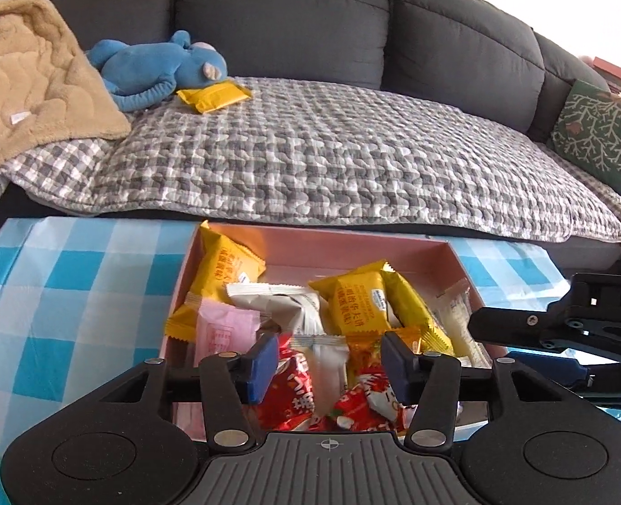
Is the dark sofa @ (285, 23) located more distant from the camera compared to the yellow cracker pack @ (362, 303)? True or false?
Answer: True
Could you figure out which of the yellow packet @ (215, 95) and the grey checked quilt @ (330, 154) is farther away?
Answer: The yellow packet
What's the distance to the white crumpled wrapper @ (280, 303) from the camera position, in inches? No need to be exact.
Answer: 9 in
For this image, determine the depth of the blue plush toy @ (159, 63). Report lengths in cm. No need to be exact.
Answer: 52 cm
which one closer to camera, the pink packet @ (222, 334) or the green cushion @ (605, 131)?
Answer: The pink packet
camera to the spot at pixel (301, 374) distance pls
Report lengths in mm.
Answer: 178 mm
